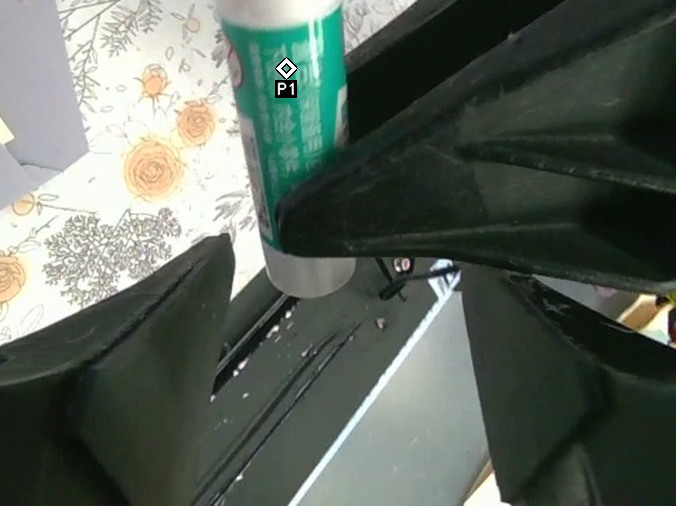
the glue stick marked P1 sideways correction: left: 0.3 inches
